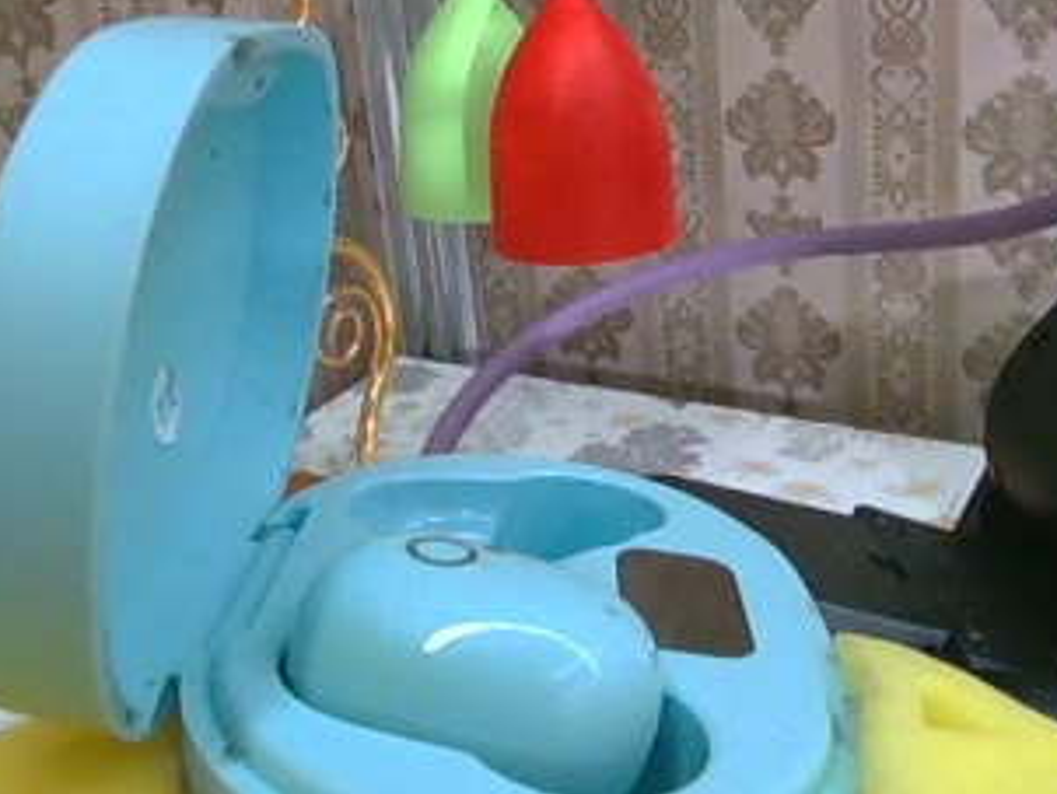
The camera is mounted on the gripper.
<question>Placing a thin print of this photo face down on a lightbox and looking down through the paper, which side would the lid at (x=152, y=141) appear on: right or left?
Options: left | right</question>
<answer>right</answer>
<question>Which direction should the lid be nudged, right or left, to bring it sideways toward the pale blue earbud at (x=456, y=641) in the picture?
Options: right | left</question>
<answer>right</answer>
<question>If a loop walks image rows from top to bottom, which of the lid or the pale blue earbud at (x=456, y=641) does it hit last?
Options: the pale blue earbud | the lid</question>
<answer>the pale blue earbud</answer>
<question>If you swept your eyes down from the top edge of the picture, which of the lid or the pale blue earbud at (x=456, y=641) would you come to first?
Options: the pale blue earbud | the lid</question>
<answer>the lid</answer>
